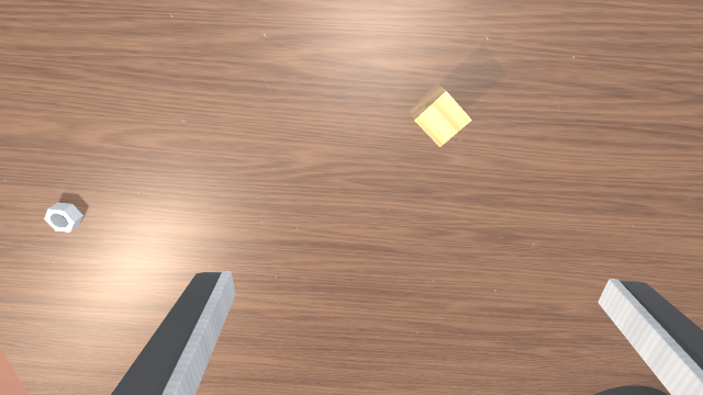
Input: Depth estimate for the cube located at x=439, y=115, please. Reply in plain English.
Output: The distance from the camera to the cube located at x=439, y=115 comes out to 0.175 m.
Input: What is the true 3D distance from the cube located at x=439, y=115 to point x=436, y=370? Reply in plain English.
Output: Between the cube located at x=439, y=115 and point x=436, y=370, the distance is 0.221 m.
Input: Is the separation between point x=176, y=11 and the camera under 0.07 m? Write 1 for yes and 0 for no.
Output: 0
Input: What's the distance from my viewpoint to the nut located at x=62, y=222? Reply in plain English.
Output: The distance from the camera to the nut located at x=62, y=222 comes out to 0.228 m.
Input: What's the depth to point x=453, y=167? Reply in plain English.
Output: Relative to the camera, point x=453, y=167 sits at a depth of 0.209 m.
Input: Which is the more faraway one, point x=257, y=370 or point x=393, y=189? Reply in plain English.
Output: Ranking point x=257, y=370 and point x=393, y=189 by depth, the farther comes out as point x=257, y=370.
Input: Please report the distance between the lens and point x=436, y=370. Reply in plain English.
Output: The distance from the camera to point x=436, y=370 comes out to 0.295 m.
